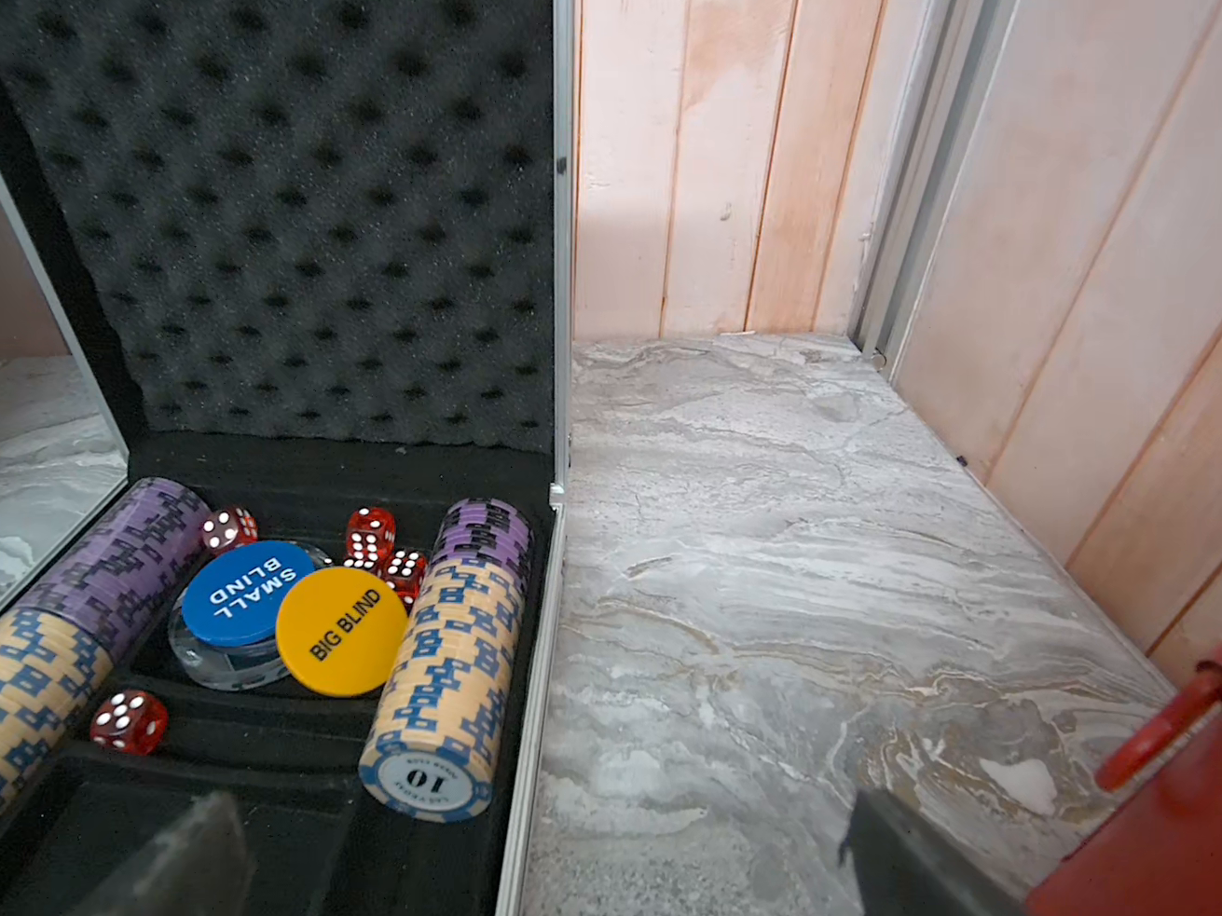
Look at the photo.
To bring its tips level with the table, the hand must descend 4.3 inches.
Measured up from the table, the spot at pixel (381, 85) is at 7.1 inches.
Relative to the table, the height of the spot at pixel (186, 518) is 1.6 inches.
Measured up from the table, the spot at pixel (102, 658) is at 1.3 inches.
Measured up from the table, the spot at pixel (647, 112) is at 5.6 inches.
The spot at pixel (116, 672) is 1.1 inches above the table.
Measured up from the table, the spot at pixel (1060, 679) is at 0.0 inches.
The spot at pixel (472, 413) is 2.6 inches above the table.
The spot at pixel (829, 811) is 0.0 inches above the table.
